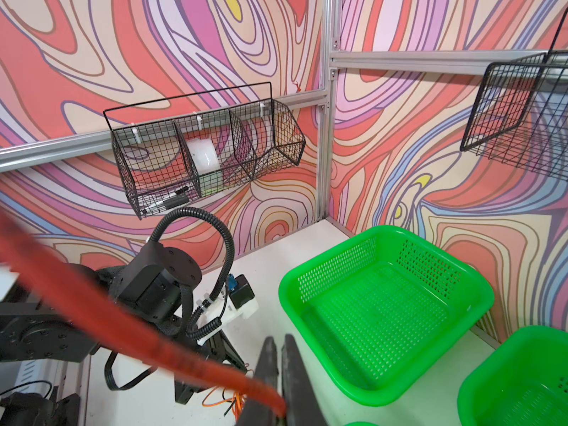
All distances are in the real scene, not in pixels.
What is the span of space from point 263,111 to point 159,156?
0.265 meters

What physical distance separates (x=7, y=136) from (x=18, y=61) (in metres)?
0.120

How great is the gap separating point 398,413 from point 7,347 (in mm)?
513

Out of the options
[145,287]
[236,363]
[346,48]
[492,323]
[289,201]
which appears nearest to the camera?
[145,287]

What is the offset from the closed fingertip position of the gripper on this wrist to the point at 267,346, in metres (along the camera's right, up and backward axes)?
(-0.002, 0.004, 0.007)

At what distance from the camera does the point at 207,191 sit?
471mm

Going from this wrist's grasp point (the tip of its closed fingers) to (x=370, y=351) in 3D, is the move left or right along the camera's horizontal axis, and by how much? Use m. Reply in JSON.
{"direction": "right", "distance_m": 0.173}

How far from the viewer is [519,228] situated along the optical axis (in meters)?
0.431

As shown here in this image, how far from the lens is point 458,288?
0.521 metres

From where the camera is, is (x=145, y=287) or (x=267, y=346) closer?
(x=267, y=346)

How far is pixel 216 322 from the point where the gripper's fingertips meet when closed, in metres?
0.223

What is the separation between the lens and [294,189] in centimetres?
79.5

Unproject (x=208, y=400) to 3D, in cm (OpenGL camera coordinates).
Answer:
(-13.5, -31.4, -42.3)

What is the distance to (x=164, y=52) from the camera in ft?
1.519

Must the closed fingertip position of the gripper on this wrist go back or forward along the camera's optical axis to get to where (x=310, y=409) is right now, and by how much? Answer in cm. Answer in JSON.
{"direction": "back", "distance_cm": 3.4}

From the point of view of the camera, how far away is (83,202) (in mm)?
498

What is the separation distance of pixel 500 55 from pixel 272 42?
43.0 cm

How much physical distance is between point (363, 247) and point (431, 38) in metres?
0.429

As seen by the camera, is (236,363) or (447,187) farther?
(447,187)

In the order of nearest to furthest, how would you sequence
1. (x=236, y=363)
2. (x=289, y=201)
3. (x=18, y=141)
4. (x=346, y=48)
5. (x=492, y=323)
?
1. (x=236, y=363)
2. (x=18, y=141)
3. (x=492, y=323)
4. (x=346, y=48)
5. (x=289, y=201)

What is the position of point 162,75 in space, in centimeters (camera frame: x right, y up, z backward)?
(-24.9, 26.2, -47.6)

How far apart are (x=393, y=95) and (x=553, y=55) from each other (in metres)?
0.263

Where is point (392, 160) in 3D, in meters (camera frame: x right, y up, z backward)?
(0.269, 0.122, -0.605)

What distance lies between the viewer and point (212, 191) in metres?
0.485

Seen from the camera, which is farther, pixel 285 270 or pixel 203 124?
pixel 285 270

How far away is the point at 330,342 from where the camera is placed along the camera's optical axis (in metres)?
0.490

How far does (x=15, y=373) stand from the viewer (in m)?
0.466
